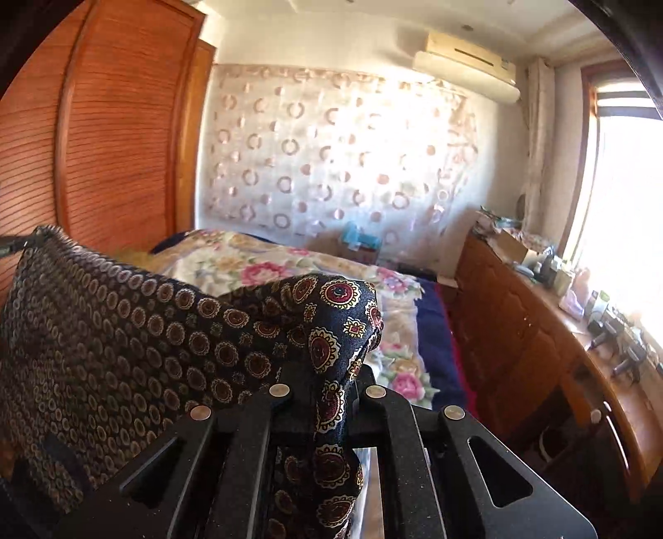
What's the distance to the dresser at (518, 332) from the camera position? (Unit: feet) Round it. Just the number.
3
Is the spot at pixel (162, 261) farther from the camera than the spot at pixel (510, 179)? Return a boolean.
False
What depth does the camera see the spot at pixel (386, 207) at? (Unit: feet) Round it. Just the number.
6
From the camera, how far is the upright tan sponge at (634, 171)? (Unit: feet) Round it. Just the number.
No upright tan sponge in view
